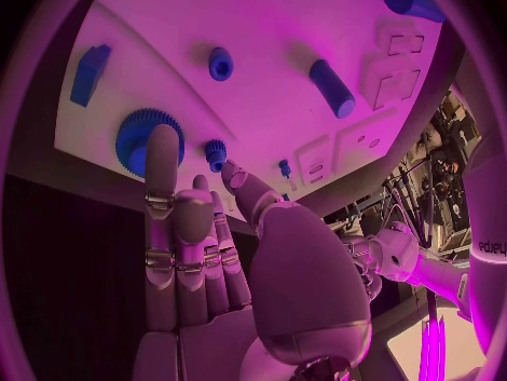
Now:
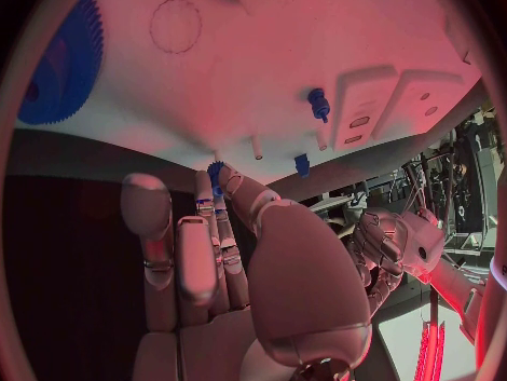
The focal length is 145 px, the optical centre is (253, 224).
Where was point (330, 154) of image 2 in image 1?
[304, 191]
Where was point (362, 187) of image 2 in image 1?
[355, 209]
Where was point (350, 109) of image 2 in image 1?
[305, 165]
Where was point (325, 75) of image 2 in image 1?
[285, 153]
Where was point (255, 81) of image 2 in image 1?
[248, 164]
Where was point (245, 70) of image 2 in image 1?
[243, 161]
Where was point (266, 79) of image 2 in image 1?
[254, 162]
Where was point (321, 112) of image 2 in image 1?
[286, 173]
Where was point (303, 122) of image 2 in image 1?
[279, 177]
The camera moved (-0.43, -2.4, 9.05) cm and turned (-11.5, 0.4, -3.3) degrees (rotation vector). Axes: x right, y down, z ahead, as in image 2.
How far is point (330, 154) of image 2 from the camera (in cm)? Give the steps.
Same point in image 1: (304, 191)
Lens distortion: too large to triangulate
Estimated depth: about 20.9 cm
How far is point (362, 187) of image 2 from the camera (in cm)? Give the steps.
Same point in image 1: (355, 209)
Lens distortion: too large to triangulate
Estimated depth: about 112.1 cm
